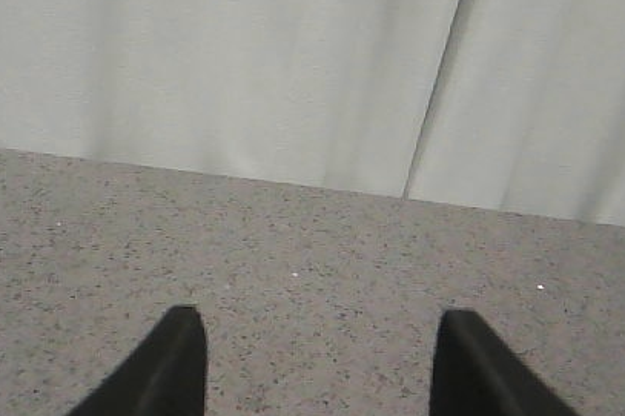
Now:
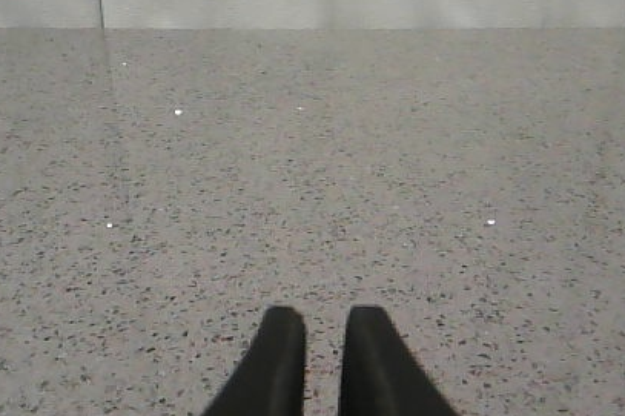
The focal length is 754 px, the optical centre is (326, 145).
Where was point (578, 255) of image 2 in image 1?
out of view
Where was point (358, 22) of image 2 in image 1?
[132, 148]
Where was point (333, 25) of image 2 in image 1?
[103, 149]
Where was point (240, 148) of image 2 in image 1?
out of view
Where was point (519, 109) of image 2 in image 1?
[267, 347]
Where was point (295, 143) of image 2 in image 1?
out of view
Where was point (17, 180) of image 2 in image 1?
out of view
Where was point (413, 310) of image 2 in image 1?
out of view
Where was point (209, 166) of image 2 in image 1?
out of view
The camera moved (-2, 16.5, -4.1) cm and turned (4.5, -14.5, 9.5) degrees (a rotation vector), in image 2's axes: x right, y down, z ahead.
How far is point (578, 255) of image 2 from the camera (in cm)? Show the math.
In image 1: out of view, so can't triangulate
Depth by eye ≈ 30.6 cm
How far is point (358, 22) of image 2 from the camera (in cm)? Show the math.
In image 1: (132, 148)
Lens distortion: small
Without the rotation = (132, 148) rotated by (-4.5, 14.5, -9.5) degrees = (334, 222)
Shift in y = 222 - 22 = 200 px
Pixels from centre = 222 - 145 = 77 px
Depth = (focal length · move down - pixels from centre · move ahead) / shift = (754 · 16.5 - 77 · (-4.1)) / 200 = (12441 - (-315.7)) / 200 = 12756.7 / 200 = 63.8 cm
